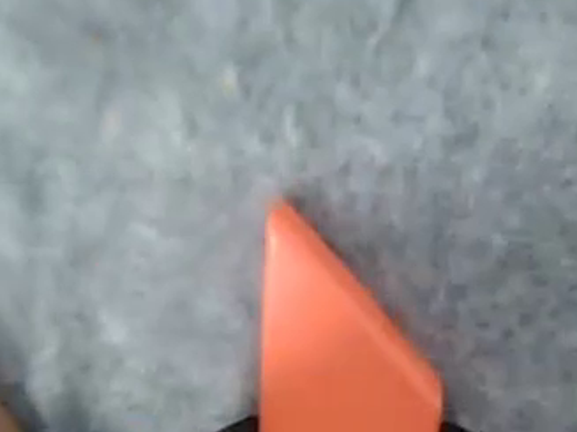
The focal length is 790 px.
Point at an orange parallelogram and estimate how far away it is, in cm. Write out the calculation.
Pixel: (341, 429)
Edges: (259, 421), (442, 427)
Span in the image = sqrt((442 - 259)**2 + (427 - 421)**2) = 183 px
Physical span ~ 2.6 cm
Distance from the camera = focal length * physical span / span in the image = 790 * 2.6 / 183 = 11.2 cm
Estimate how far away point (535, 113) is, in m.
0.103
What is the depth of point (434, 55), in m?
0.100
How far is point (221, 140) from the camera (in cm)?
10.4
